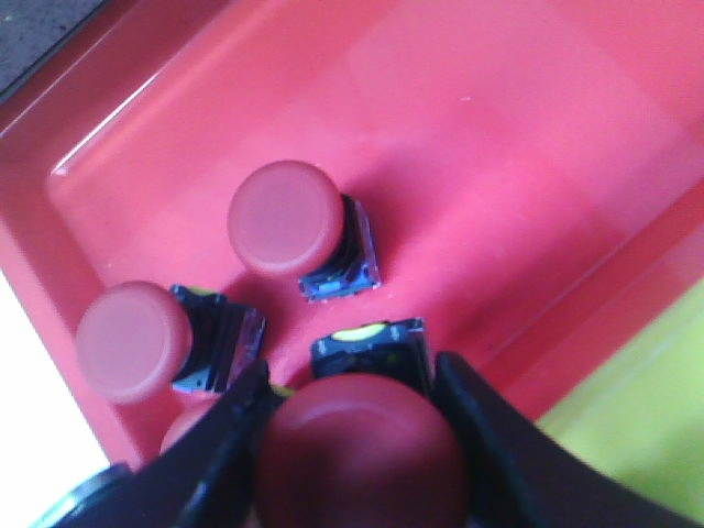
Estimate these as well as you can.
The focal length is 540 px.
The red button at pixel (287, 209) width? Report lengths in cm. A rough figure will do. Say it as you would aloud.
Four centimetres

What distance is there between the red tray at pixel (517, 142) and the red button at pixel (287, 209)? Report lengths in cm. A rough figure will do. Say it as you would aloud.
Twelve centimetres

